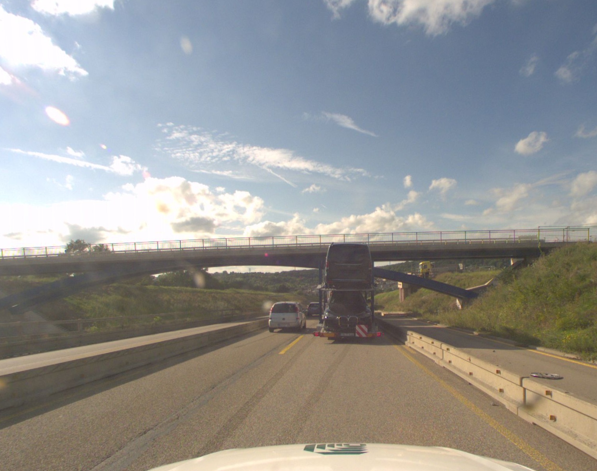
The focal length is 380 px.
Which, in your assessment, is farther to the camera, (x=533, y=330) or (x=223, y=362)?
(x=533, y=330)

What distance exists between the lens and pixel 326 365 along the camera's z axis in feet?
28.6

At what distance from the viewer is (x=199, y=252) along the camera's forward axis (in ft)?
136

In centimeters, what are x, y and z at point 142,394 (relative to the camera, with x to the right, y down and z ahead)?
(-261, 264, 630)

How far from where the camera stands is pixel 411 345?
1154cm

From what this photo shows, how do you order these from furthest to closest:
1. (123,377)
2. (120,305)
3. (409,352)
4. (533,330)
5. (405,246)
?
1. (120,305)
2. (405,246)
3. (533,330)
4. (409,352)
5. (123,377)

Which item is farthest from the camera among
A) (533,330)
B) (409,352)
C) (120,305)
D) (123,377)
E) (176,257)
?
(120,305)

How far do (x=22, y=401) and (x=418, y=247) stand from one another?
3655 cm

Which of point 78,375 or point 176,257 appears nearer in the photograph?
point 78,375

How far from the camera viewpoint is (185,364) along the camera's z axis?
939 centimetres

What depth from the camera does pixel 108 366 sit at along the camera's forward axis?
317 inches

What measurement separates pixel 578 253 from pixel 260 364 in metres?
22.3

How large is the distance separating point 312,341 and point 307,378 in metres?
7.32

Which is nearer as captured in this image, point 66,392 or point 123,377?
point 66,392

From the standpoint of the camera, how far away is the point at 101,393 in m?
6.60

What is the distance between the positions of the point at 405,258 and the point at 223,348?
3378cm

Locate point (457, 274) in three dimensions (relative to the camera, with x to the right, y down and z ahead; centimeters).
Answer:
(2534, 603, 5852)

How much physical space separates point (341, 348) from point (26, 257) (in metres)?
44.1

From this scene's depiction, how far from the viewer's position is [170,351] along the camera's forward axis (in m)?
10.8

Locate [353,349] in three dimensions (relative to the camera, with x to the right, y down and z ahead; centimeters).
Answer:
(177, 356, 1162)

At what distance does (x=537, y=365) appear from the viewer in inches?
313

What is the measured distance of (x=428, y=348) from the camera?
967cm

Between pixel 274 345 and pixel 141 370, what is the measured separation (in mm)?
5455
